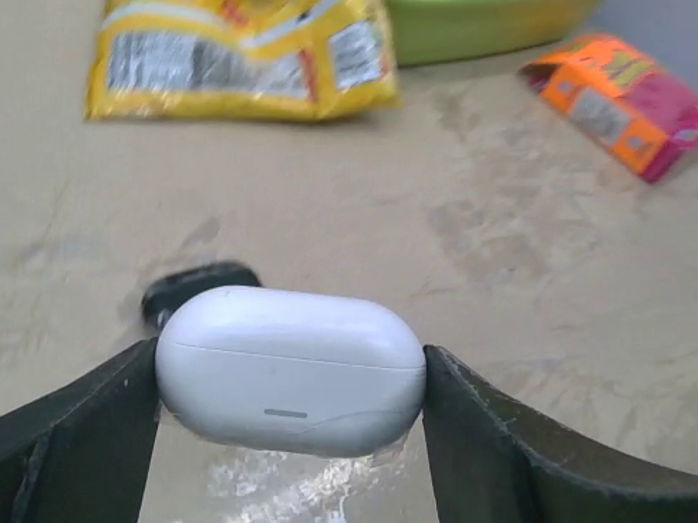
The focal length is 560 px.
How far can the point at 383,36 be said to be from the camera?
1.371 feet

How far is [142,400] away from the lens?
126 millimetres

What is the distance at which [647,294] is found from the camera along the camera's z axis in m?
0.406

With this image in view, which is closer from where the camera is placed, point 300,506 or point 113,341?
point 300,506

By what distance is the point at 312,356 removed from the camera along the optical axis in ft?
0.412

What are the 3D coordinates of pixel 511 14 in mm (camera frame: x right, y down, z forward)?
(143, -218, 498)

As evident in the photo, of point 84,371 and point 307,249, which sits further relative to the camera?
point 307,249

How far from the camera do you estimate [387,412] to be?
0.413 feet

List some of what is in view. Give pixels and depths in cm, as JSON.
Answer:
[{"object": "closed white charging case", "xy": [290, 371], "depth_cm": 12.5}]

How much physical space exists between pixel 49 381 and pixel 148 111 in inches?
8.17

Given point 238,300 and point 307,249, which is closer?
point 238,300

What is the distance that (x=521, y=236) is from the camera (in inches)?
16.23

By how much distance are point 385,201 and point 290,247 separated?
87 mm

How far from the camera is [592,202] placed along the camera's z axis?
45.9 cm

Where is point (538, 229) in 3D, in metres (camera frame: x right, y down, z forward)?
(0.141, -0.024, 0.422)

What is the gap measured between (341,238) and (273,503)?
0.572 ft

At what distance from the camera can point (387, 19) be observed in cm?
44.3

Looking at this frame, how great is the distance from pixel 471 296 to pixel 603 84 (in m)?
0.264
